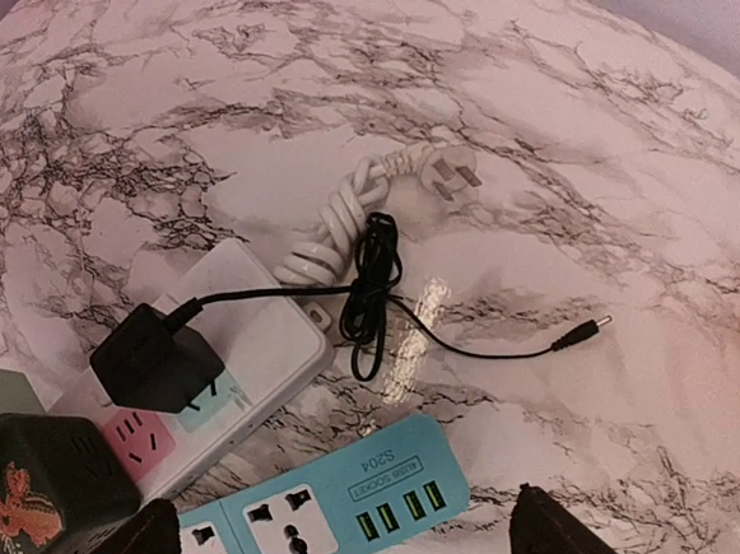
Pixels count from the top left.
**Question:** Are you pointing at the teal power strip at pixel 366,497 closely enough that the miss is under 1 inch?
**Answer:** no

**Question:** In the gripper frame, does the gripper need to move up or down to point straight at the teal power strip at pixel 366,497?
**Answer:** down

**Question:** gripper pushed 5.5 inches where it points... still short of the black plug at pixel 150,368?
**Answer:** no

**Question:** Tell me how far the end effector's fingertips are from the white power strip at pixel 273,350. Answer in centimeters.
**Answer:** 11.0 centimeters

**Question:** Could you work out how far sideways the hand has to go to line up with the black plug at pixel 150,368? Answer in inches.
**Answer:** 2.7 inches to the left

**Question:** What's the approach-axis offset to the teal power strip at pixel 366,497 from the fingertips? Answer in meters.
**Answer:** 0.059 meters

